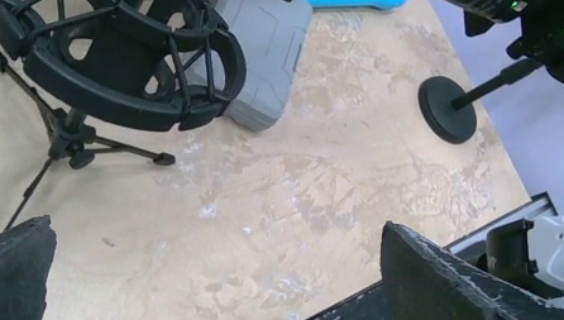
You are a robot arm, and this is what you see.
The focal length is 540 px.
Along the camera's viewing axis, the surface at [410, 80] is 827 mm out.
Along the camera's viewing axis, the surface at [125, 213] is 510 mm out.
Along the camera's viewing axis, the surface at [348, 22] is 800 mm out.
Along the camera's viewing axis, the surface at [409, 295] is 124 mm out.
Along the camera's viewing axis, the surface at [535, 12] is 309 mm out.
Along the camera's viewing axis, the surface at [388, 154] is 740 mm out.
